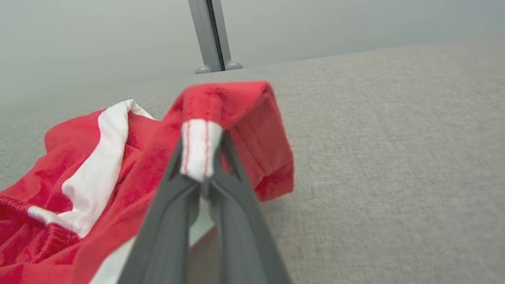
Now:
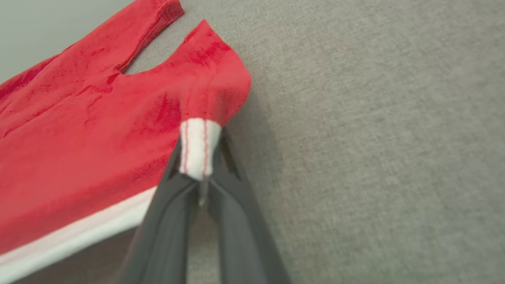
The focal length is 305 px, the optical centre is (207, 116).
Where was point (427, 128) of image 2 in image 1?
[432, 236]
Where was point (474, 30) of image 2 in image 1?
[467, 174]
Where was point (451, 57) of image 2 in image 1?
[450, 190]
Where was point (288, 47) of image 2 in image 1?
[328, 147]
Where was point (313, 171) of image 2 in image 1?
[349, 249]
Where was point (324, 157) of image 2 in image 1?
[357, 240]
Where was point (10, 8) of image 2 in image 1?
[49, 24]
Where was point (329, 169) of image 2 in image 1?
[361, 250]
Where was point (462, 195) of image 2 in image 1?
out of view
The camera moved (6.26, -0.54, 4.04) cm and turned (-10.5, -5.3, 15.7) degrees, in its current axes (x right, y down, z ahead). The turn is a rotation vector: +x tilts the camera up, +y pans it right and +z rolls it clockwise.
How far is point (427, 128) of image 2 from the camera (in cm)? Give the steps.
Same point in image 1: (432, 236)
Lens distortion: too large to triangulate
Depth by eye ≈ 11.6 cm
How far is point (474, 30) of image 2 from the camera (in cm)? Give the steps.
Same point in image 1: (467, 174)
Lens distortion: too large to triangulate
Depth by eye ≈ 13.2 cm
